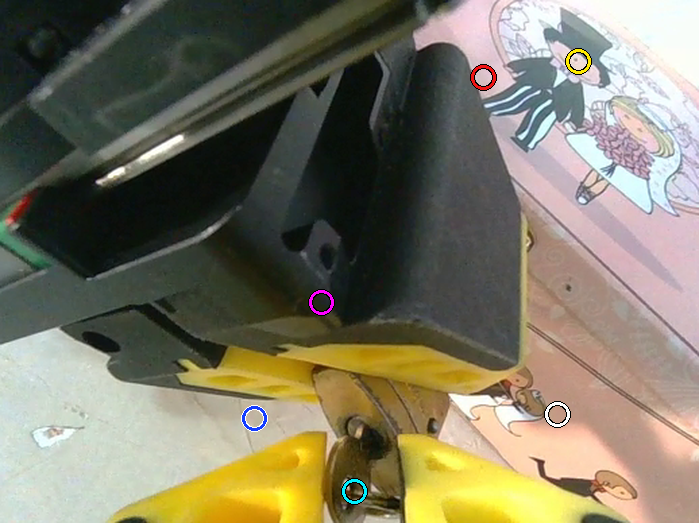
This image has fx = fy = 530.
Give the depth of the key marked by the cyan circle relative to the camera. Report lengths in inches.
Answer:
3.5
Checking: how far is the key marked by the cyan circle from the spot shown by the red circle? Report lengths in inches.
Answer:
5.0
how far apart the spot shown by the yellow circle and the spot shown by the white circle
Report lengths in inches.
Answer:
5.2
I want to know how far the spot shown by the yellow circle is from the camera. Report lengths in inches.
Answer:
7.9
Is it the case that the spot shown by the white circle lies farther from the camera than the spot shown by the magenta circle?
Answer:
yes
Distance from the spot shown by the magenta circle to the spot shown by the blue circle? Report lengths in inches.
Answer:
4.6
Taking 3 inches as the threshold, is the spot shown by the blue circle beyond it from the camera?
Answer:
yes
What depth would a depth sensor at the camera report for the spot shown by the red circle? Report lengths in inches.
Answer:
6.4
